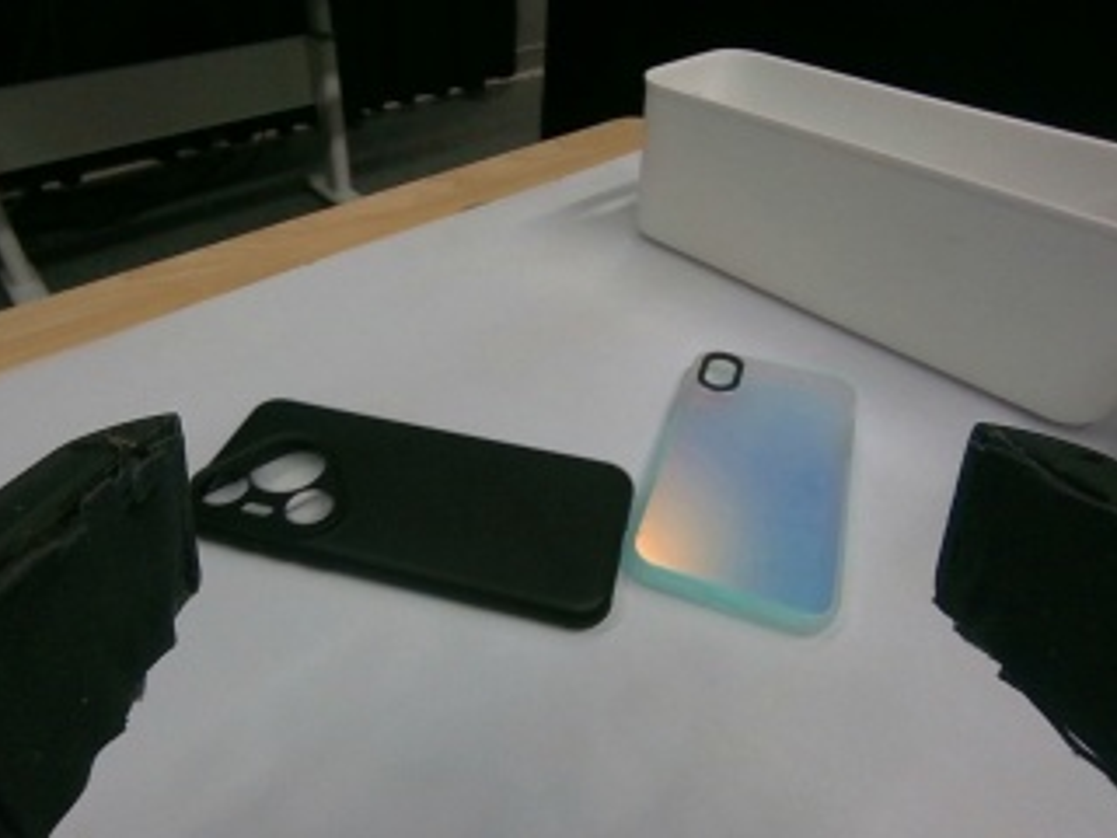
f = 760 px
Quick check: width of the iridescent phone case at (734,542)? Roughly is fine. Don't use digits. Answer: Eight centimetres
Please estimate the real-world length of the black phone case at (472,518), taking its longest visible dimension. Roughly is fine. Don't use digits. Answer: Sixteen centimetres
